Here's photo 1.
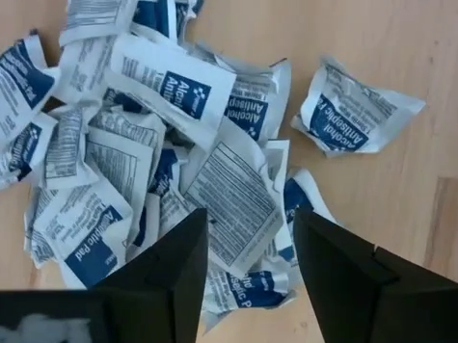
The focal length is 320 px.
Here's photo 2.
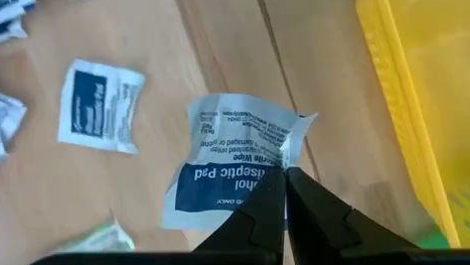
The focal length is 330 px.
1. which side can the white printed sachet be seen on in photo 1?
right
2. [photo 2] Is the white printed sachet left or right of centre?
left
